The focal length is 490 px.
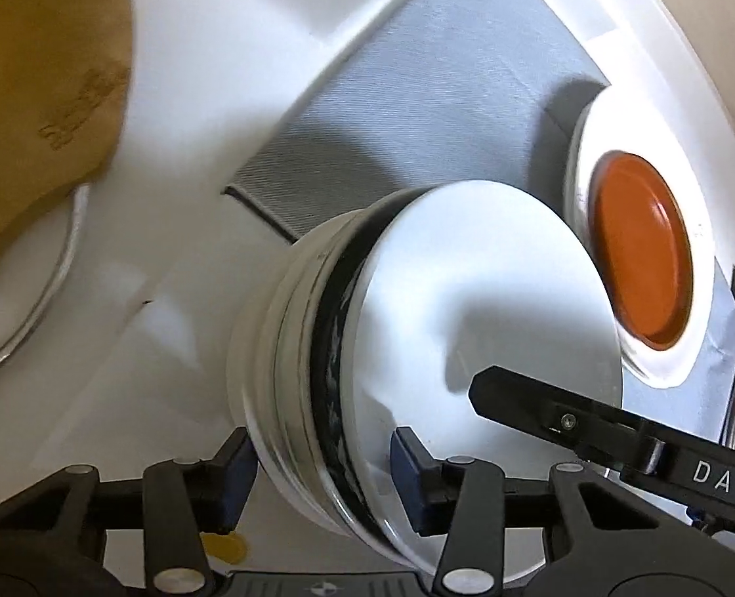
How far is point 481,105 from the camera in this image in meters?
0.288

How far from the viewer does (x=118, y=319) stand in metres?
0.182

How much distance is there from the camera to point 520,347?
0.175m

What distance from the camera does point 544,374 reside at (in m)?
0.174

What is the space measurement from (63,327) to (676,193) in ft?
1.509

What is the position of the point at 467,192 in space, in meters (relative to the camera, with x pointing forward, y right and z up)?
(0.150, 0.032, 0.033)

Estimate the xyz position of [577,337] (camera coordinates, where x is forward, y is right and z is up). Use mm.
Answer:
(169, 77, -13)

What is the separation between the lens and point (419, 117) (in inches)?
10.34

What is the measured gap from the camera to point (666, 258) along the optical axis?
364 mm

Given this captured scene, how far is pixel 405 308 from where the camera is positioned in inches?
6.43

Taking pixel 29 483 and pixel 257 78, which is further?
pixel 257 78

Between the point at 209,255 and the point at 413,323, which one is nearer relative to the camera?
the point at 413,323

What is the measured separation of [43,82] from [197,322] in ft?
0.422

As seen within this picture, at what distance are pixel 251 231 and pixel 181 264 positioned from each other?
0.034 m

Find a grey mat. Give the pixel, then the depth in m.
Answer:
(416,101), 0.263 m

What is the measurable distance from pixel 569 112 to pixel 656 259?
13.7 cm

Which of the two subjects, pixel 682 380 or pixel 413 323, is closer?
pixel 413 323

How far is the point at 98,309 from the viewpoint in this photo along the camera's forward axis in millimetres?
178
